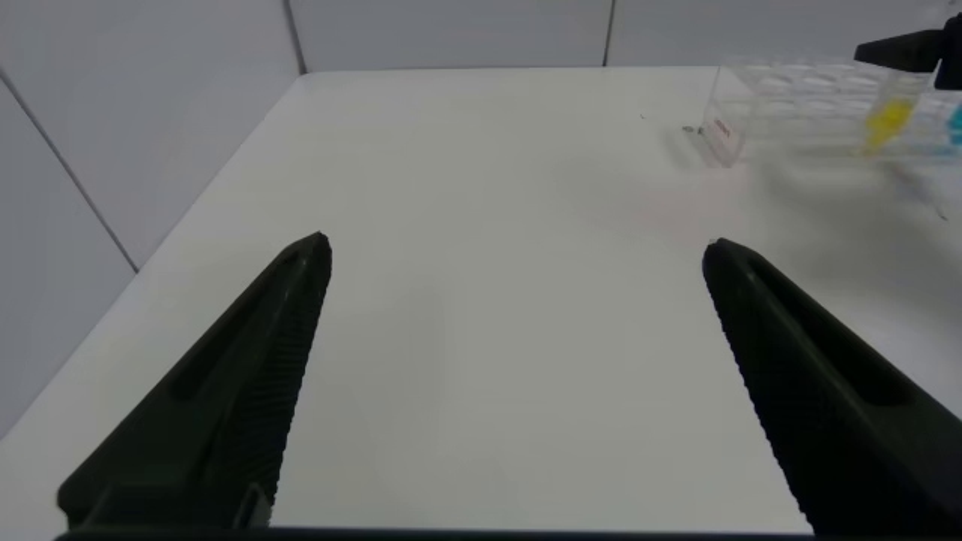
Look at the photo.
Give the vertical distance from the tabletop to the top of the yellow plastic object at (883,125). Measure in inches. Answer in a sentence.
Measured up from the tabletop, the highest point of the yellow plastic object at (883,125) is at 2.1 inches.
